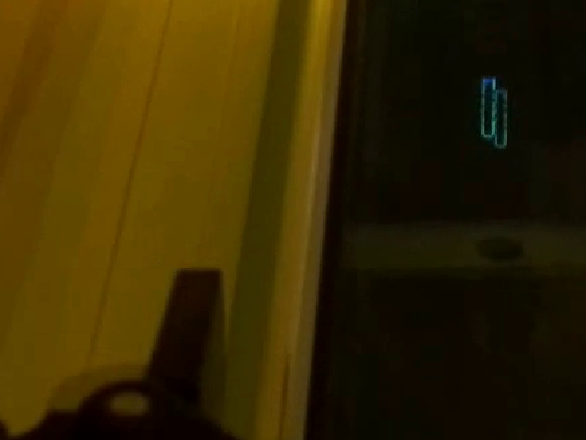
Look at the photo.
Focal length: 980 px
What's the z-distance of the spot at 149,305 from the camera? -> Estimated at 0.190 meters.
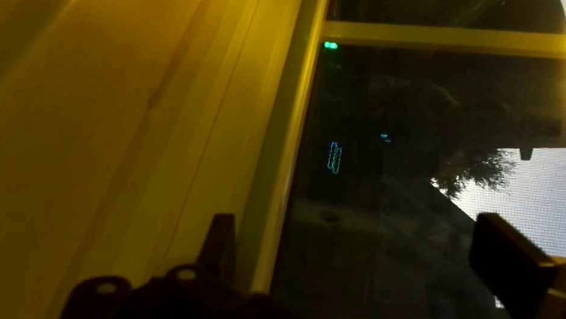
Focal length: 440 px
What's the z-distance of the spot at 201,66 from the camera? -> Estimated at 0.196 meters.
